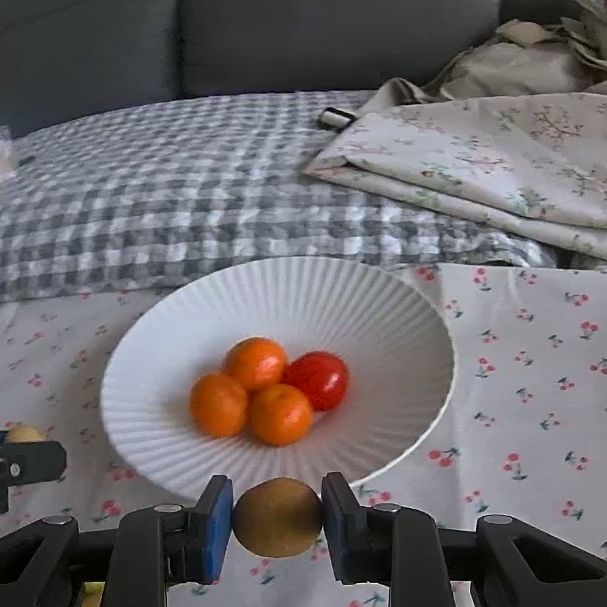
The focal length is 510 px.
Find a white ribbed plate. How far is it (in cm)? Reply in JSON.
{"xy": [310, 303], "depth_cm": 36.3}
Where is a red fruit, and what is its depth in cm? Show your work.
Pixel: (318, 374)
Edges: (298, 358), (343, 398)
Size in the image = sqrt((343 - 298)**2 + (398 - 358)**2) = 60 px
Real size ~ 3.6 cm
Distance = focal length * real size / size in the image = 510 * 3.6 / 60 = 30.6 cm
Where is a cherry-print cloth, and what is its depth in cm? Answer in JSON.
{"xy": [594, 420], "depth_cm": 26.6}
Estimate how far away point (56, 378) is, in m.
0.38
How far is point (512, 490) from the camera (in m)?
0.25
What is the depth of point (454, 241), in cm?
38.4
